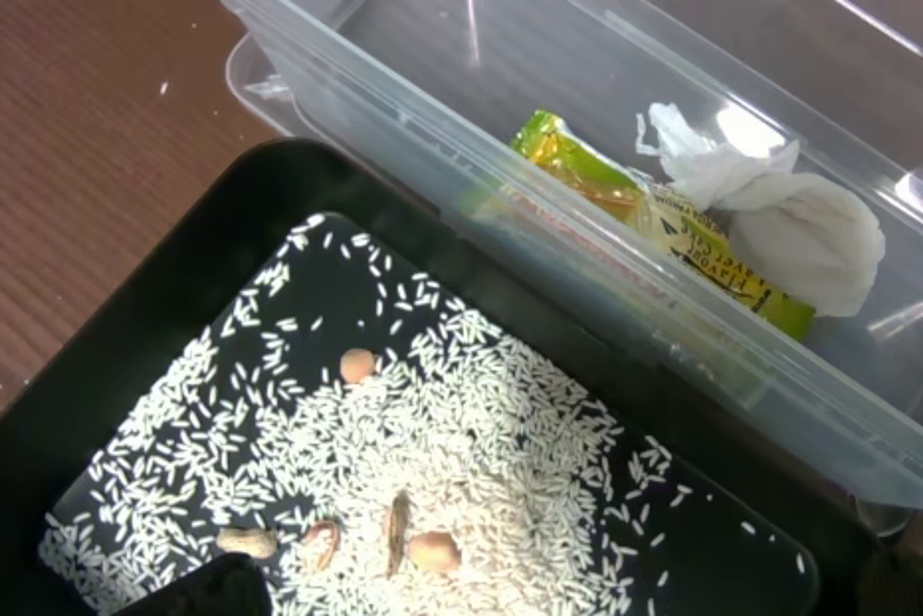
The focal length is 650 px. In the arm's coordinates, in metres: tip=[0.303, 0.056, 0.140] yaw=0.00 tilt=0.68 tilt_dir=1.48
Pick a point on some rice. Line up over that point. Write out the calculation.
Rice: at (456, 517)
Going straight down, the gripper lands at: (525, 537)
Offset right in the picture ≈ -0.025 m
Offset up in the picture ≈ 0.007 m
Picture right, in the arm's axes = (cos(yaw), sin(yaw)) = (cos(0.00), sin(0.00)) = (1.000, 0.000)
Picture up, in the arm's axes = (-sin(yaw), cos(yaw)) = (0.000, 1.000)
Move = offset right × picture right + offset up × picture up = -0.025 × (1.000, 0.000) + 0.007 × (0.000, 1.000) = (-0.025, 0.007) m
Target = tip + move = (0.303, 0.056) + (-0.025, 0.007) = (0.278, 0.063) m
Distance to move = √((-0.025)² + 0.007²) = 0.026 m
Lined up to begin with (within 0.02 m)? 0.026 ≥ 0.02, so no
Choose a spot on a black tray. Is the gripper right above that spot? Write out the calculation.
Black tray: at (157, 258)
Going straight down, the gripper lands at: (525, 537)
Offset right in the picture ≈ -0.127 m
Offset up in the picture ≈ 0.092 m
Picture right, in the arm's axes = (cos(yaw), sin(yaw)) = (cos(0.00), sin(0.00)) = (1.000, 0.000)
Picture up, in the arm's axes = (-sin(yaw), cos(yaw)) = (0.000, 1.000)
Move = offset right × picture right + offset up × picture up = -0.127 × (1.000, 0.000) + 0.092 × (0.000, 1.000) = (-0.127, 0.092) m
Target = tip + move = (0.303, 0.056) + (-0.127, 0.092) = (0.176, 0.148) m
Distance to move = √((-0.127)² + 0.092²) = 0.157 m
Lined up (within 0.02 m)? 0.157 ≥ 0.02, so no
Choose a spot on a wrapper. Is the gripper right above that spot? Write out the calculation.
Wrapper: at (654, 208)
Going straight down, the gripper lands at: (525, 537)
Offset right in the picture ≈ 0.046 m
Offset up in the picture ≈ 0.123 m
Picture right, in the arm's axes = (cos(yaw), sin(yaw)) = (cos(0.00), sin(0.00)) = (1.000, 0.000)
Picture up, in the arm's axes = (-sin(yaw), cos(yaw)) = (0.000, 1.000)
Move = offset right × picture right + offset up × picture up = 0.046 × (1.000, 0.000) + 0.123 × (0.000, 1.000) = (0.046, 0.123) m
Target = tip + move = (0.303, 0.056) + (0.046, 0.123) = (0.349, 0.179) m
Distance to move = √(0.046² + 0.123²) = 0.131 m
Lined up (within 0.02 m)? 0.131 ≥ 0.02, so no
